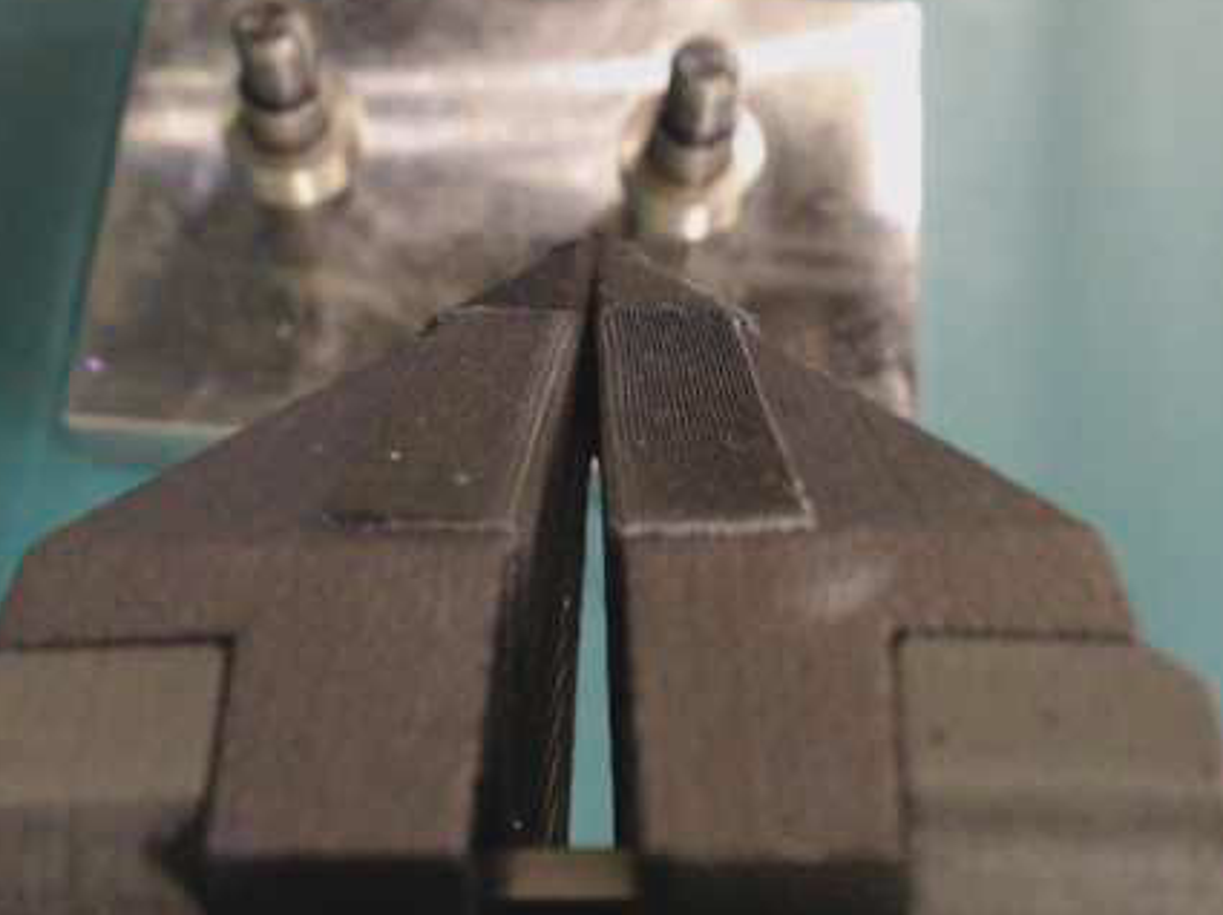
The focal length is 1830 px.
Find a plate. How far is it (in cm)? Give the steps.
Location: (499, 33)
Edge pixels: (110, 183), (919, 243)
Size in pixels = √((919 - 110)² + (243 - 183)²) = 811 px
True size ≈ 14.6 cm
Distance from the camera = focal length · true size / size in pixels = 1830 · 14.6 / 811 = 32.9 cm
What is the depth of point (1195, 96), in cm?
37.5
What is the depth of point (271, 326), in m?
0.318
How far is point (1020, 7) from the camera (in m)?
0.382
